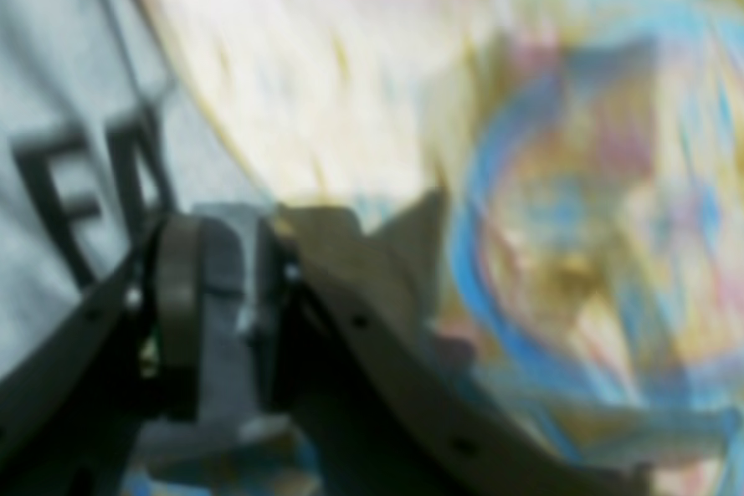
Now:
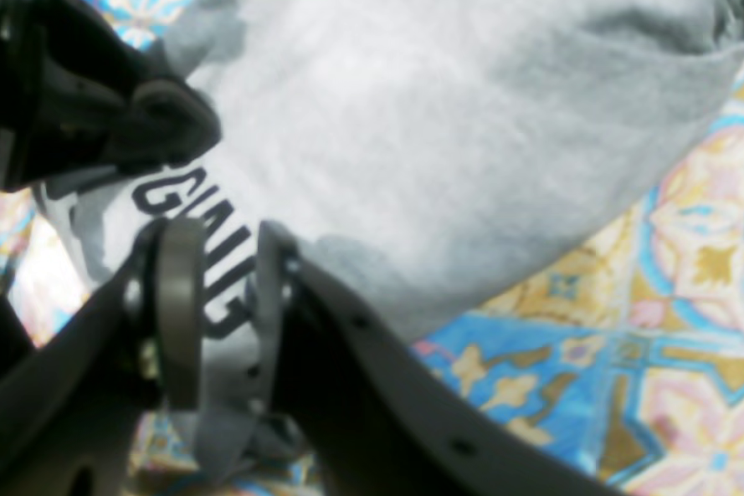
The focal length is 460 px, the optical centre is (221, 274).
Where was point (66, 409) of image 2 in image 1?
on the gripper
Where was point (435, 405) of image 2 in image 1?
on the gripper
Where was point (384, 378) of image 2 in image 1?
on the gripper
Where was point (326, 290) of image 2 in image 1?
on the gripper
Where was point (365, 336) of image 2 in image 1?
on the gripper
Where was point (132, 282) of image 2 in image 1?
on the gripper
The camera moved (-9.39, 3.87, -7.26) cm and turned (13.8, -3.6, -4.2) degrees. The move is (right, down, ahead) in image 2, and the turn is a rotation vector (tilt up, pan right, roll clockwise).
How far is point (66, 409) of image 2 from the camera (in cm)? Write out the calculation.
Same point in image 1: it moves with the camera, so can't triangulate
Estimated depth ≈ 6.5 cm
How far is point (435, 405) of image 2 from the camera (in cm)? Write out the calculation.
Same point in image 1: it moves with the camera, so can't triangulate
Estimated depth ≈ 6.3 cm
